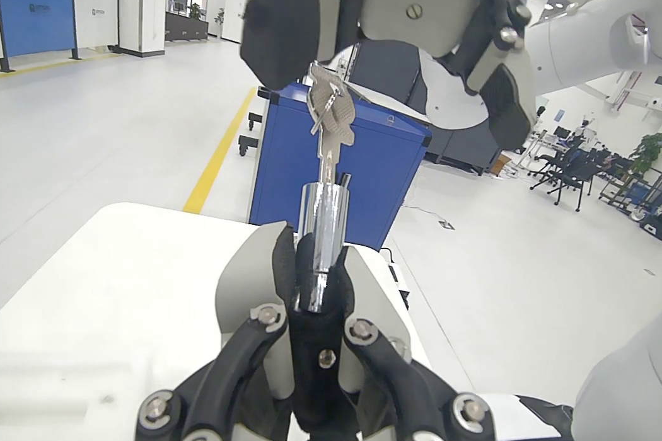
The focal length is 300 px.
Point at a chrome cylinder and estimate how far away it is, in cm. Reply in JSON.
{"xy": [325, 203], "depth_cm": 11.8}
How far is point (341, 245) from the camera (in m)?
0.12
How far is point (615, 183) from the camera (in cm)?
545.9
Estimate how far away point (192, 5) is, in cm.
581.1
